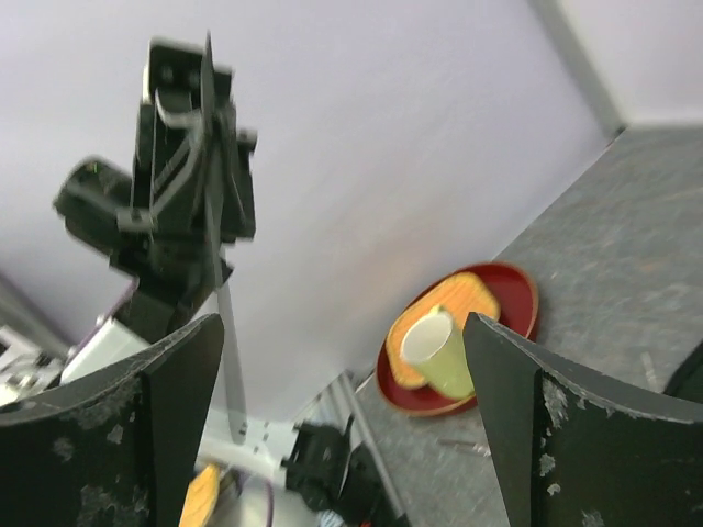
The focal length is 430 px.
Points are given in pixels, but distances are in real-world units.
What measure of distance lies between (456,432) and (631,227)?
0.38 metres

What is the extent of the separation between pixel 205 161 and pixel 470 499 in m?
0.47

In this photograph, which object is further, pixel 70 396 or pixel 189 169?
pixel 189 169

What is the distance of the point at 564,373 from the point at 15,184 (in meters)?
0.80

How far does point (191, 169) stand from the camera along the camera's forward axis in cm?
21.0

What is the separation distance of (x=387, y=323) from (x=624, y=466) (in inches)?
31.78

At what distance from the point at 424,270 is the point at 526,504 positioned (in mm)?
759

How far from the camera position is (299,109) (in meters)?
0.72

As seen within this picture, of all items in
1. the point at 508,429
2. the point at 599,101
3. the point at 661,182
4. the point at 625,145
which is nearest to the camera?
the point at 508,429

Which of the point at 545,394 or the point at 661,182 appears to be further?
the point at 661,182

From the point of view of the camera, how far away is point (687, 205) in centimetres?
56.7

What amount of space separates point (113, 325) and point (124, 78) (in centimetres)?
44.0

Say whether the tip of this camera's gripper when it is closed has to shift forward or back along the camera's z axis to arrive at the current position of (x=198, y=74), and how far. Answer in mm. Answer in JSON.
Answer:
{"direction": "forward", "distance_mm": 159}

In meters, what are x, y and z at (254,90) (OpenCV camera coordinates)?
(-0.155, -0.283, 0.695)

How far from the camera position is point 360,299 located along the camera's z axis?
33.06 inches

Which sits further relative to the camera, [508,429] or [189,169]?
[189,169]

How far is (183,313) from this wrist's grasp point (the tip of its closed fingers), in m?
0.27

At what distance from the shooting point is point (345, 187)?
2.533 ft

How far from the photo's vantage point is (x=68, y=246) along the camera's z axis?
27.39 inches

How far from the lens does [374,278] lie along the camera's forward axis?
0.83 m

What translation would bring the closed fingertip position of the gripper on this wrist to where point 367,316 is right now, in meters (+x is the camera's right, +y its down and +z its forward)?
(0.037, 0.083, 0.704)

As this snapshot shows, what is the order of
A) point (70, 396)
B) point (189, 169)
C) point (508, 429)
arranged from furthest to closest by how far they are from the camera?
1. point (189, 169)
2. point (508, 429)
3. point (70, 396)

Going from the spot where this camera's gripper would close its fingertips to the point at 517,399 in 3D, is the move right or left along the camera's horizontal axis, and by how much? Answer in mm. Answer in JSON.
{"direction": "right", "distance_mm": 43}

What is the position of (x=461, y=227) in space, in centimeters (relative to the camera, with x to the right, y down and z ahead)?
(22.0, -7.2, 84.2)

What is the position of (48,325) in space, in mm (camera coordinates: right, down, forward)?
(-513, 104, 725)

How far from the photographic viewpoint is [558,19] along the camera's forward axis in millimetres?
750

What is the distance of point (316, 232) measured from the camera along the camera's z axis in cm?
78.4
